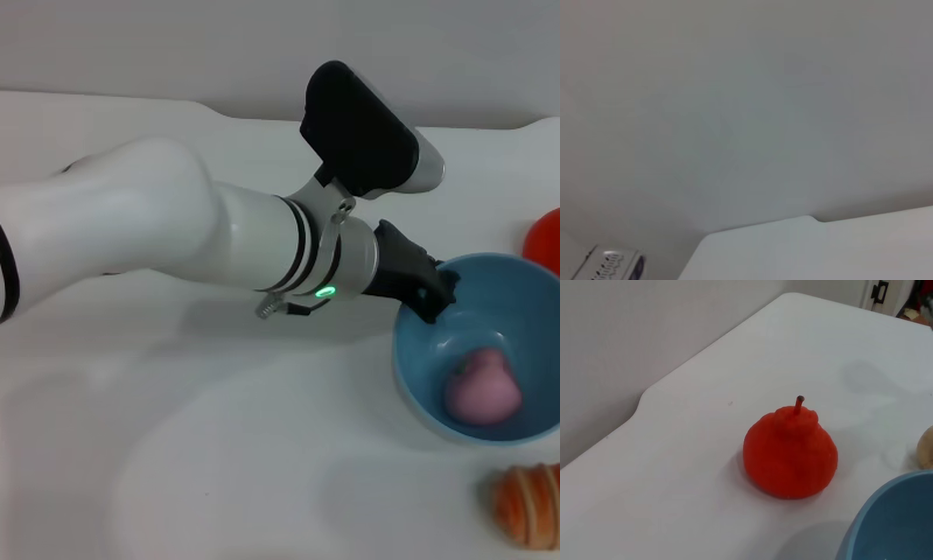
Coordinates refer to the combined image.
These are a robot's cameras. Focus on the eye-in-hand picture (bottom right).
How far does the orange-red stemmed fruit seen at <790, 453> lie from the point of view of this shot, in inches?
11.5 in
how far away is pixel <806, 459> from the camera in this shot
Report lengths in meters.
0.293 m
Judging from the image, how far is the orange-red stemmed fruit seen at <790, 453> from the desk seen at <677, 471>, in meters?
0.113 m
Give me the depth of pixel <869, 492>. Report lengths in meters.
0.324 m
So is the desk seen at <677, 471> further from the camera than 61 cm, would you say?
No
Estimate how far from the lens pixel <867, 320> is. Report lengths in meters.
0.581 m
